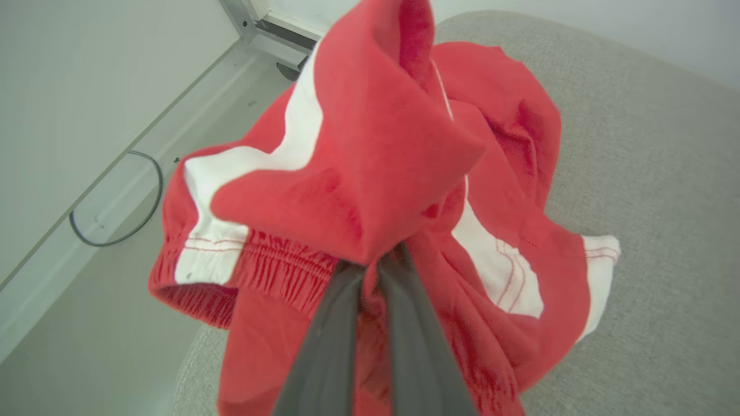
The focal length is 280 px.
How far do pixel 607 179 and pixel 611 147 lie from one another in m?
0.03

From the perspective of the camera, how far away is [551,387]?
0.483 feet

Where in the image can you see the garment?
[370,174]

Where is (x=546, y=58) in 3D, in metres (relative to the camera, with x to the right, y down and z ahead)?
(0.149, -0.140, 0.232)

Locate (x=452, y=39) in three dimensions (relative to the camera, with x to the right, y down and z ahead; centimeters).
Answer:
(7.6, -17.0, 25.7)

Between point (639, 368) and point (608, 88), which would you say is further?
point (608, 88)

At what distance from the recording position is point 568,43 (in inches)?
9.39

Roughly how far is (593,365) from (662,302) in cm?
5.6

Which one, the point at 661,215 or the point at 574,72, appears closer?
the point at 661,215

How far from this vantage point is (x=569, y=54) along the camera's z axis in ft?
0.76

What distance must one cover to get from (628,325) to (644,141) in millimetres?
131

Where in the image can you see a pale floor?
(87, 301)

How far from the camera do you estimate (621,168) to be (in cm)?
18.4

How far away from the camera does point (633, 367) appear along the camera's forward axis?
0.14m

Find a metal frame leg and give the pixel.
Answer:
(243,23)

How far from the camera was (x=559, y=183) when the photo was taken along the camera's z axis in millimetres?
185

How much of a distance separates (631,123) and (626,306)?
5.34 inches

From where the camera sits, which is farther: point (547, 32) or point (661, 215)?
point (547, 32)

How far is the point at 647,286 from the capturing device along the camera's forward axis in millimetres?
156

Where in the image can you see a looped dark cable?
(161,184)

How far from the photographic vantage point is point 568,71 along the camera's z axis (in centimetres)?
22.3
